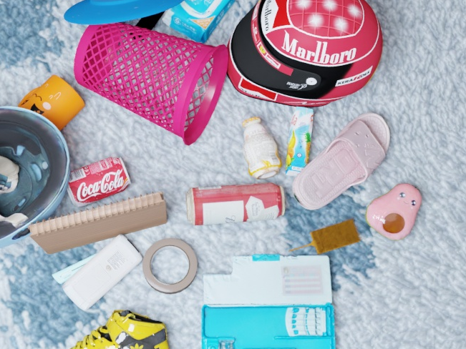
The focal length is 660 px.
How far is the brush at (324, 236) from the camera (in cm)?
117.6
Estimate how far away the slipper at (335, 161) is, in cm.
117.4
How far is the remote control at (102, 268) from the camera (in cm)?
111.7
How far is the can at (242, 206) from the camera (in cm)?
115.3
